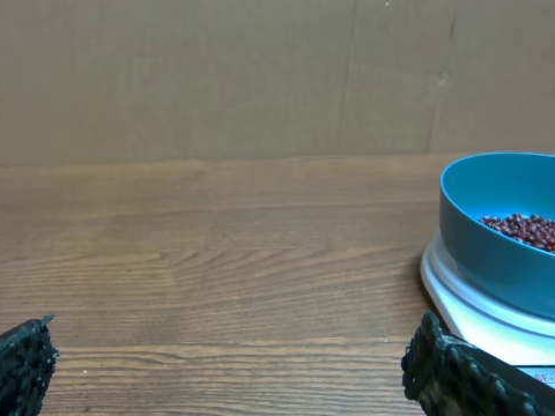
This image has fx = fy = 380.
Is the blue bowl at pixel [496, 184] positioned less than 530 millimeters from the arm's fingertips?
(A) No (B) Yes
B
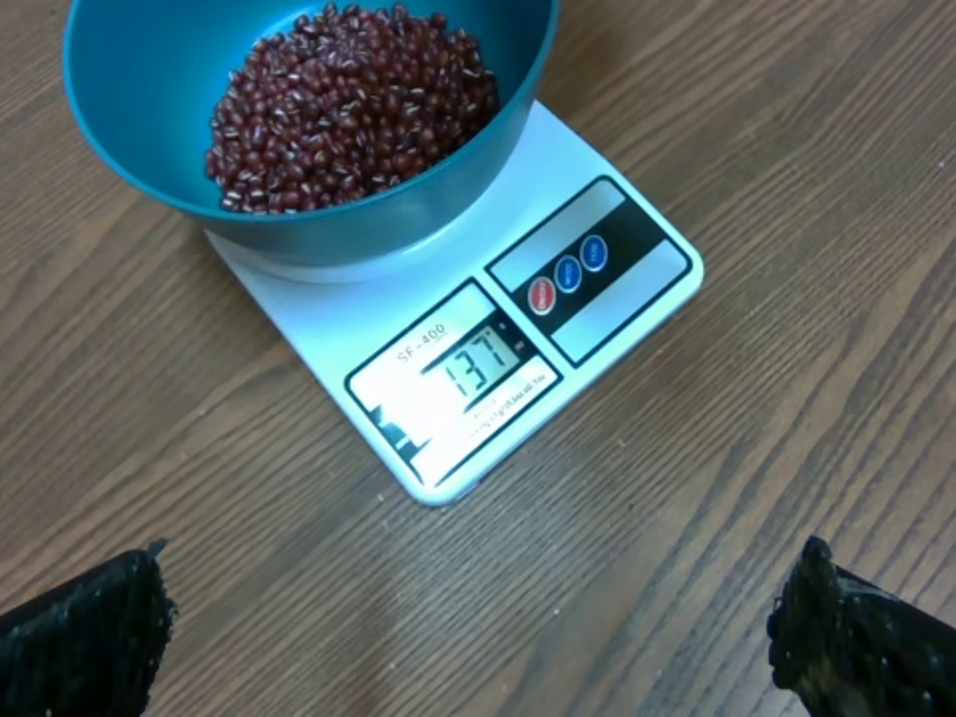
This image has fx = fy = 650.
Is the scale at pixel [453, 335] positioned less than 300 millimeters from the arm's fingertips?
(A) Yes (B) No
A
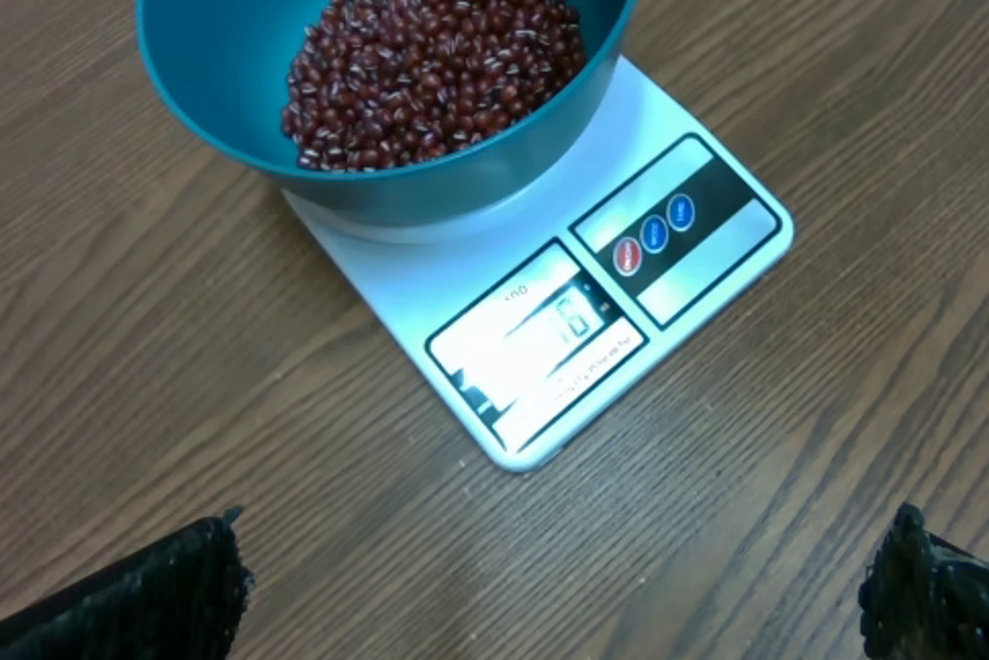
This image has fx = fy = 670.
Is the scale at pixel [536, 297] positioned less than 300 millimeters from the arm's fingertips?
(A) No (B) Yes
B
